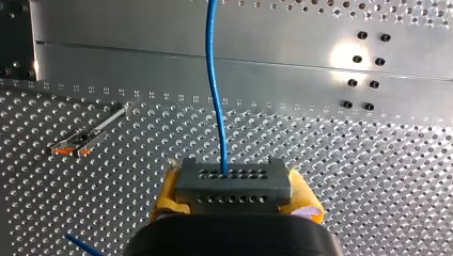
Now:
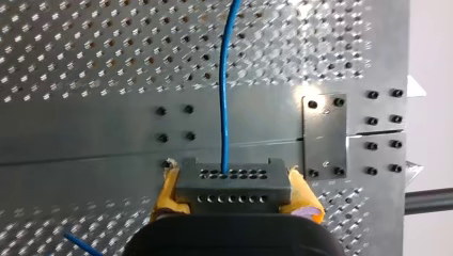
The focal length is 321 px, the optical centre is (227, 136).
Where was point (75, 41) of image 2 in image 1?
out of view
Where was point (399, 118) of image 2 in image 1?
out of view
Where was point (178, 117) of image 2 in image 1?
[374, 44]
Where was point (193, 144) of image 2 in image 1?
[379, 69]
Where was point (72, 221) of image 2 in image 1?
[263, 116]
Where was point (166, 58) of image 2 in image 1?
out of view
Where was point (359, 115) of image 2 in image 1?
out of view
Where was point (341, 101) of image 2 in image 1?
out of view
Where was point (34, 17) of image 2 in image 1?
out of view
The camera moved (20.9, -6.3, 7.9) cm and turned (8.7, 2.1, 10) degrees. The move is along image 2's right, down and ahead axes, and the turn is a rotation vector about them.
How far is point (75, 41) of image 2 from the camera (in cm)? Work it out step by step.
In image 1: out of view, so can't triangulate
Estimated depth ≈ 33.5 cm
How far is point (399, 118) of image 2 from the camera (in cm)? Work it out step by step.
In image 1: out of view, so can't triangulate
Estimated depth ≈ 37.7 cm
